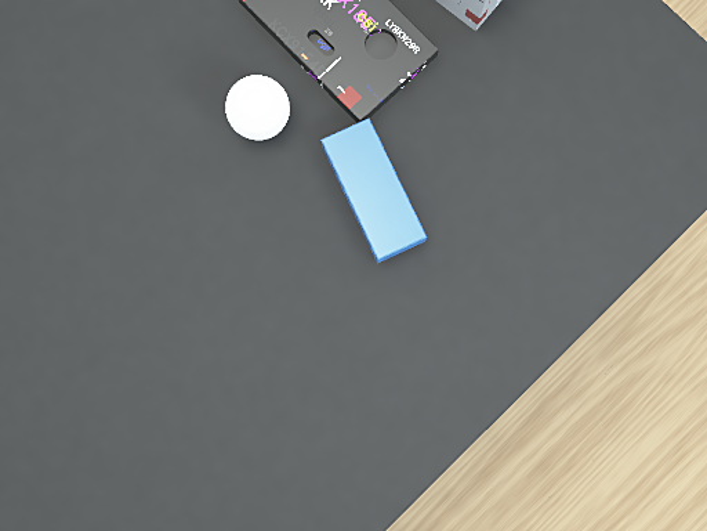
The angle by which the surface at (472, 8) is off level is 90 deg.
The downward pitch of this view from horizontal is 81 deg.
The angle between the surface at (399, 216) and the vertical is 90 deg.
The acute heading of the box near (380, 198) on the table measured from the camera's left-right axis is 65 deg.
